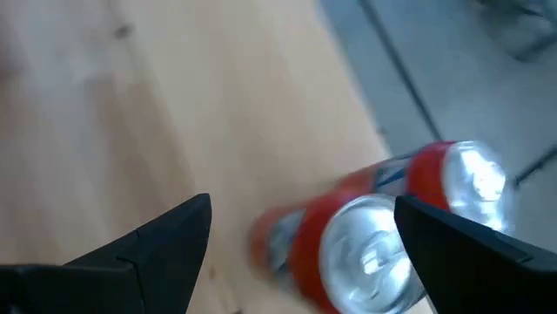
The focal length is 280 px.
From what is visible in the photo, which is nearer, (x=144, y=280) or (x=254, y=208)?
(x=144, y=280)

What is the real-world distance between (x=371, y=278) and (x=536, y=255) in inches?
2.89

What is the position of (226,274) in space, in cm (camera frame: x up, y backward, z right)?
(-9.0, -21.6, -4.4)

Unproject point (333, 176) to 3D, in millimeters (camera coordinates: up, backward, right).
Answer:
(-19, -269, 47)

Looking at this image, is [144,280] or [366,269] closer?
[144,280]

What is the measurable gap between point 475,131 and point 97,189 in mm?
2200

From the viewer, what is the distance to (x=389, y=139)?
160.8cm

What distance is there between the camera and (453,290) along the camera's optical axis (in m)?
0.077

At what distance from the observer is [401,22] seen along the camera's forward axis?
6.247ft

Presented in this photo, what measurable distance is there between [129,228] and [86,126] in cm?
13.5

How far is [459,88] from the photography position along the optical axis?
1.948 metres

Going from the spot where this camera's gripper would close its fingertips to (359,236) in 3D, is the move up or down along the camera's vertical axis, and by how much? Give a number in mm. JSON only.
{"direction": "down", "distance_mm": 18}

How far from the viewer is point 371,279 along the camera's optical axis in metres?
0.126

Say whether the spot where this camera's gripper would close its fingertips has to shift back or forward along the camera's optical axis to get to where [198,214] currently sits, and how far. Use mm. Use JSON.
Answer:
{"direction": "back", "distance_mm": 19}

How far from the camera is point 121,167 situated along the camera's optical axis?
13.42 inches

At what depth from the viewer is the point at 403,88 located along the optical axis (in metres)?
1.752

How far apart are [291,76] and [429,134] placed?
1.704m

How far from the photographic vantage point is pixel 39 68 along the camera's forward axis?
336mm

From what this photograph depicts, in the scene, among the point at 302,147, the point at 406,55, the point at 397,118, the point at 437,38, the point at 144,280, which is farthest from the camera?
the point at 437,38

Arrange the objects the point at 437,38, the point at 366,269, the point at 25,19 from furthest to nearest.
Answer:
the point at 437,38
the point at 25,19
the point at 366,269

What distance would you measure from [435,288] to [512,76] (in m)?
2.860

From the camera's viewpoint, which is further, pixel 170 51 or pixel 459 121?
pixel 459 121

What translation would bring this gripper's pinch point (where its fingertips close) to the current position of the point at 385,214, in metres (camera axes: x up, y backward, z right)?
(-0.009, -0.028, 0.039)

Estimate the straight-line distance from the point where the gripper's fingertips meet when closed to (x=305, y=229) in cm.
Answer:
3.4

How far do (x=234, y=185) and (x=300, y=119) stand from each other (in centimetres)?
9.1

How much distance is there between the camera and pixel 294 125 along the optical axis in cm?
26.9

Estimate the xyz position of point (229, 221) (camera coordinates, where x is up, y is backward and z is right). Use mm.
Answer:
(-51, -227, -44)
